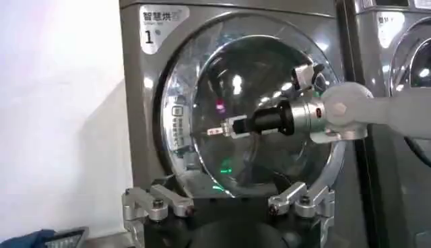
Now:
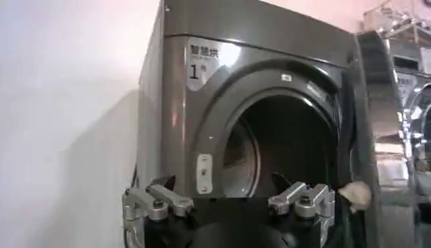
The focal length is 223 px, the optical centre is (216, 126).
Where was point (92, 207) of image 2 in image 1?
[106, 179]
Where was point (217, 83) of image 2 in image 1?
[173, 44]
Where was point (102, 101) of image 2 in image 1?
[101, 85]
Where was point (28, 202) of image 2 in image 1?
[52, 178]
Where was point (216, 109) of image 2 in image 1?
[175, 69]
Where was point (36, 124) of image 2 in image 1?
[47, 112]
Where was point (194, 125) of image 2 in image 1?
[154, 84]
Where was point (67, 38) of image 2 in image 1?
[62, 31]
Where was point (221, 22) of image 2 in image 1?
out of view
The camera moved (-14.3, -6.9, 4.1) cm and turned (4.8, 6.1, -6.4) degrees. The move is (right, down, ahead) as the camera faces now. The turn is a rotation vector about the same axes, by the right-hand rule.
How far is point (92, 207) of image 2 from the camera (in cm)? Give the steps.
Match in image 1: (106, 179)
Lens distortion: small
Without the rotation = (106, 179) rotated by (-4.8, -6.1, 6.4) degrees = (65, 188)
Parallax in x = 65 − 92 = -27 px
Pixels from centre = 65 − 216 = -151 px
Depth = (focal length × move right − pixels from centre × move ahead) / parallax = (223 × (-14.3) − (-151) × 4.1) / (-27) = (-3188.9 − (-619.1)) / (-27) = -2569.8 / (-27) = 95.2 cm
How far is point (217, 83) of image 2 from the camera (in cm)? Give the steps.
Match in image 1: (173, 44)
Lens distortion: small
Without the rotation = (173, 44) rotated by (-4.8, -6.1, 6.4) degrees = (158, 57)
Parallax in x = 158 − 217 = -59 px
Pixels from centre = 158 − 216 = -58 px
Depth = (focal length × move right − pixels from centre × move ahead) / parallax = (223 × (-14.3) − (-58) × 4.1) / (-59) = (-3188.9 − (-237.8)) / (-59) = -2951.1 / (-59) = 50.0 cm
